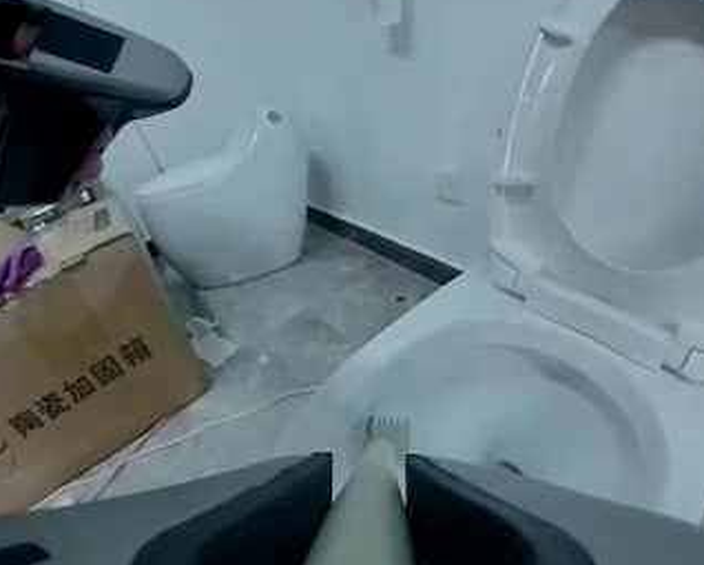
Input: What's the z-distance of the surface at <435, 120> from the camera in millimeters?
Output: 879 millimeters
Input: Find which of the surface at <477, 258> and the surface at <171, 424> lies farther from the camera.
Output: the surface at <477, 258>
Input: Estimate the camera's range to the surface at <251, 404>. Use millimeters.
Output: 811 millimeters
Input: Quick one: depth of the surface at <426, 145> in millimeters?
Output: 946 millimeters
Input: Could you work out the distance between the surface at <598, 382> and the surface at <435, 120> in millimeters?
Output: 805 millimeters
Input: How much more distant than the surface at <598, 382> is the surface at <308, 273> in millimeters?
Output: 1010 millimeters
